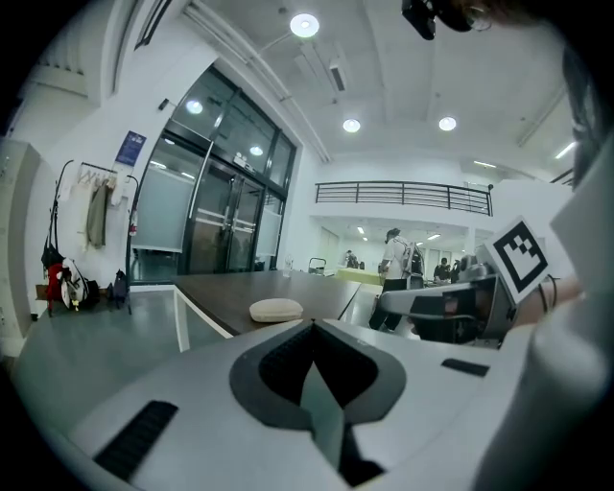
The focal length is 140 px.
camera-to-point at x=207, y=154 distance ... 2.08 m
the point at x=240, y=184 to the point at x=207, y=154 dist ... 0.94 m
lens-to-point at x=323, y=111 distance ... 3.28 m
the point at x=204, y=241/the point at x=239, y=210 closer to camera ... the point at x=204, y=241
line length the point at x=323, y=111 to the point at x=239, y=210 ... 3.68 m
